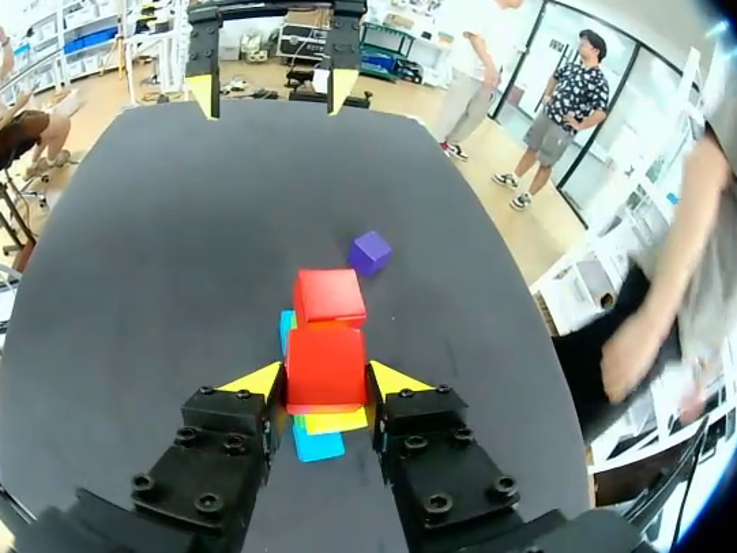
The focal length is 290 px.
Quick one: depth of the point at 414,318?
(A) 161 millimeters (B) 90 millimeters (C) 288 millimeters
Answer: C
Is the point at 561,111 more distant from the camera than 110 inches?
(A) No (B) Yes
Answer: A
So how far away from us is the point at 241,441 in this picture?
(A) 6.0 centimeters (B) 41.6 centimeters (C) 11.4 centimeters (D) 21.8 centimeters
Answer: A
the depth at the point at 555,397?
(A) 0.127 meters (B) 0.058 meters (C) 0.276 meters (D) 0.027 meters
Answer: C
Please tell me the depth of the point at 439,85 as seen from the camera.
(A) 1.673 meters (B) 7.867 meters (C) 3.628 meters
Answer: C
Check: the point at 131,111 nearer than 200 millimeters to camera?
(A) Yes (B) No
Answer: B
